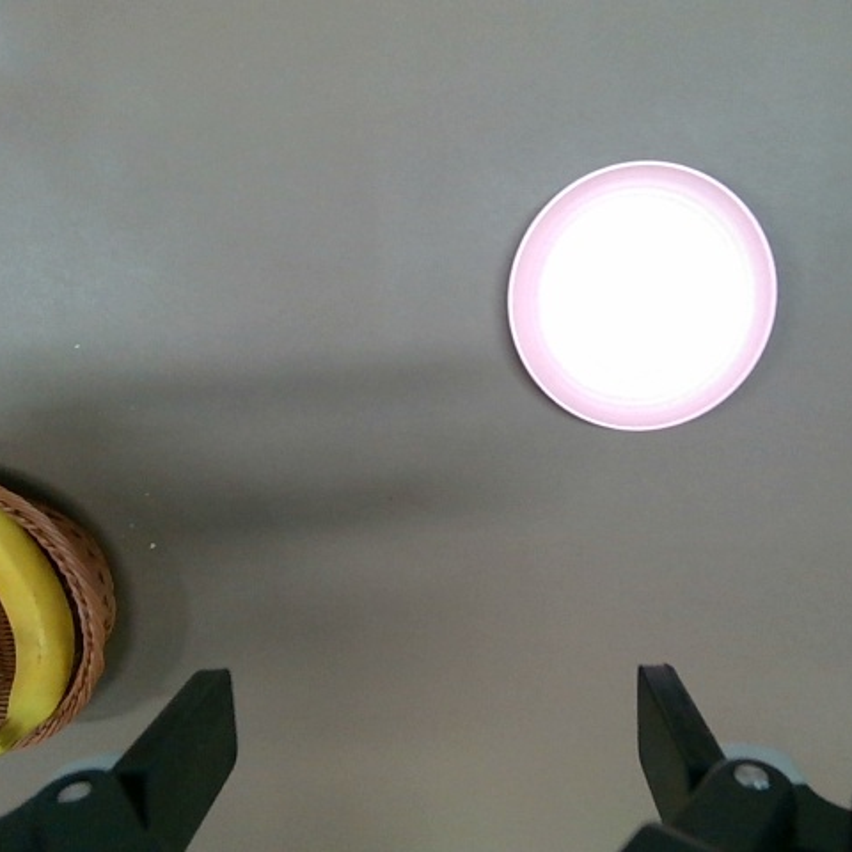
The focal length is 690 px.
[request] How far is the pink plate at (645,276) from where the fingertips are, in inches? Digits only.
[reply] 16.5
